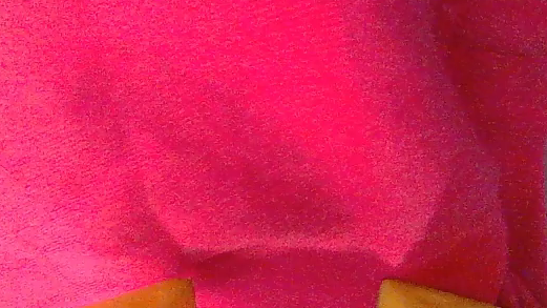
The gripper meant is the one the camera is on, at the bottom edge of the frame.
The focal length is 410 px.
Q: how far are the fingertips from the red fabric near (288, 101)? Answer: 4.6 cm
